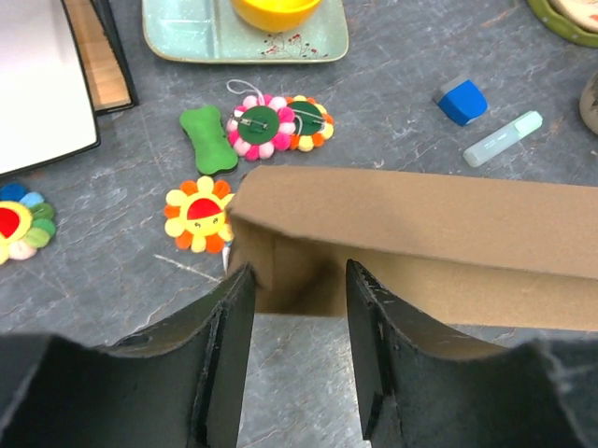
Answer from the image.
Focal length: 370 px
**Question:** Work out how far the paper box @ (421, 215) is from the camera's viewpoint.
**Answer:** 16 centimeters

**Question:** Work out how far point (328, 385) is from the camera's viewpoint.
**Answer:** 31 centimeters

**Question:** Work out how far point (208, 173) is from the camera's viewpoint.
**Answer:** 34 centimeters

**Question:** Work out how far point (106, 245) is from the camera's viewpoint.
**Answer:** 32 centimeters

